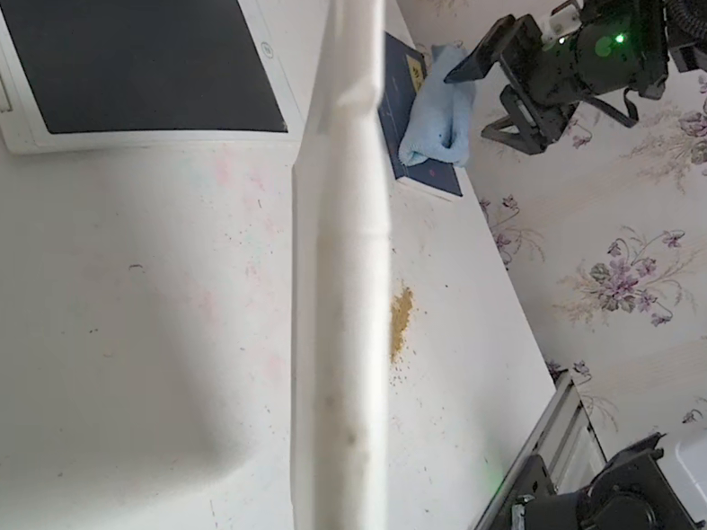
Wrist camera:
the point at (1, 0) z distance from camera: 302 mm
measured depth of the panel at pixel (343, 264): 68 mm
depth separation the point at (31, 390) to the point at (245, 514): 69 mm
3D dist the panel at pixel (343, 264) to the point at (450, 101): 589 mm
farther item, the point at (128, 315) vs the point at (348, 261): the point at (128, 315)
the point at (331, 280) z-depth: 68 mm
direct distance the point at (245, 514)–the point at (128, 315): 116 mm
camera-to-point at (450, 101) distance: 626 mm
